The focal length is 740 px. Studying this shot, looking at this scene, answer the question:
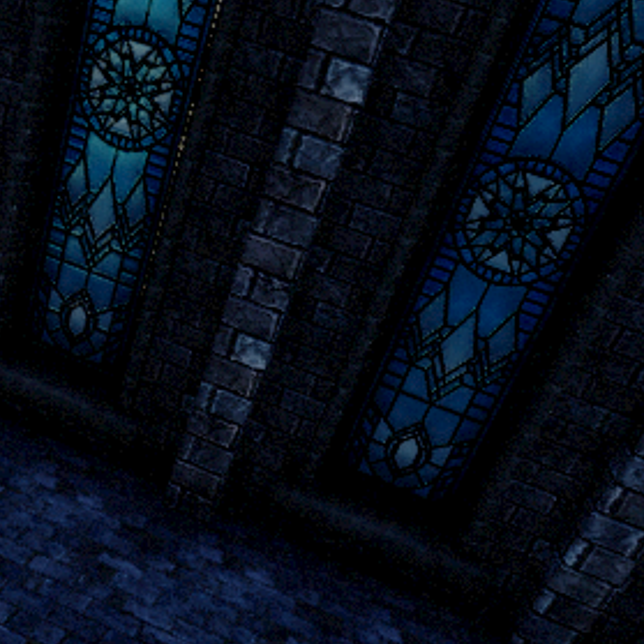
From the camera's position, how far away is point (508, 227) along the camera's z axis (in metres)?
5.62

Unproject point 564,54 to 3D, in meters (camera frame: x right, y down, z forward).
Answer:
(1.49, -1.67, 5.33)

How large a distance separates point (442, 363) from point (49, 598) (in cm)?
338

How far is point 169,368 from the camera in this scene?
19.7 feet

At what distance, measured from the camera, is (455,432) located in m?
6.04

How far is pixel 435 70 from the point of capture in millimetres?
5216

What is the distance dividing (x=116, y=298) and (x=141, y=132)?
1.36m

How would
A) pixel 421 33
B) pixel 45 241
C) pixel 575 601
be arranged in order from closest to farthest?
pixel 421 33 → pixel 575 601 → pixel 45 241

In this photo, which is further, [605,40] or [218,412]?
[218,412]

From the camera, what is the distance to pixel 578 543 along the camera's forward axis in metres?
5.59

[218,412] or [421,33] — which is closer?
[421,33]

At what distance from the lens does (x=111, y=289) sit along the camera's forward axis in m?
6.15

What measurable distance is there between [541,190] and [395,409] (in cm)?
189

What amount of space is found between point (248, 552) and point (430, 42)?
12.9ft

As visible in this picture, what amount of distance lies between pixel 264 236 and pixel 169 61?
154 centimetres

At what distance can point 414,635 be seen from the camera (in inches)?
224

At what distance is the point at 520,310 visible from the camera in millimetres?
5749

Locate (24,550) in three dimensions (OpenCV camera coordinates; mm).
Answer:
(-2130, 1637, 4867)

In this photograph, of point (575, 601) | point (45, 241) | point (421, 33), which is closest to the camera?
point (421, 33)

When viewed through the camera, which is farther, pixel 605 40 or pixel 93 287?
pixel 93 287

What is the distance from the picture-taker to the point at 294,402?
5918 millimetres

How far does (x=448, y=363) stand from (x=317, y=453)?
1.22 metres

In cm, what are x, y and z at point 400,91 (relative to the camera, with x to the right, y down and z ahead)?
(47, -149, 527)
